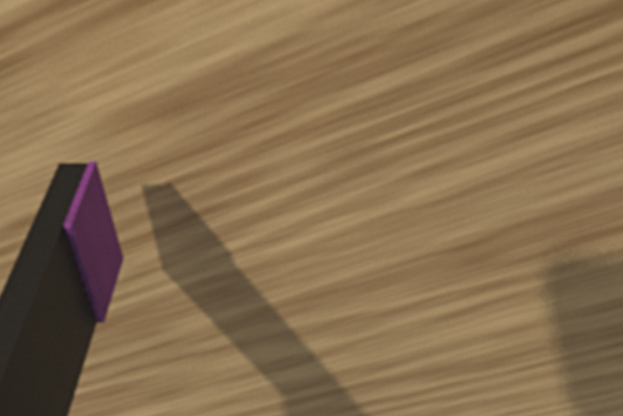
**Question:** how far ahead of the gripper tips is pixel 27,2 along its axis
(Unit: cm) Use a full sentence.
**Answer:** Measured along the approach axis, the fingertips are short of pixel 27,2 by 1.1 cm.

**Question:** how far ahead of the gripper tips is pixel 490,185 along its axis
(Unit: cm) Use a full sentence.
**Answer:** Measured along the approach axis, the fingertips are short of pixel 490,185 by 1.2 cm.

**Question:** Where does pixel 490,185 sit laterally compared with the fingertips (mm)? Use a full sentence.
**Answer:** The sideways correction needed to align the end effector with pixel 490,185 is 17 mm right.

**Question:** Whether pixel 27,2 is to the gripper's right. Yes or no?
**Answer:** No

